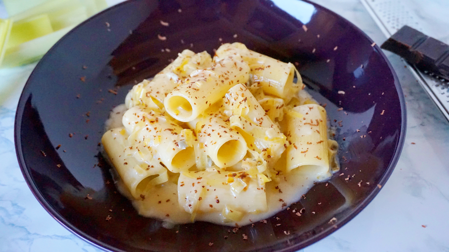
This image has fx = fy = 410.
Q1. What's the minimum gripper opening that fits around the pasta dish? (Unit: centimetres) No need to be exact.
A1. That'd be about 12 centimetres.

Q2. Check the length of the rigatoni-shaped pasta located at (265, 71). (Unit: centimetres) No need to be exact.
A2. close to 5 centimetres

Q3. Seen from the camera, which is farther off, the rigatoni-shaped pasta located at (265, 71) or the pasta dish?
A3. I'd go with the rigatoni-shaped pasta.

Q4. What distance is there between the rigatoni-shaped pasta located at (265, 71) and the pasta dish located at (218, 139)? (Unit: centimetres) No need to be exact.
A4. About 6 centimetres.

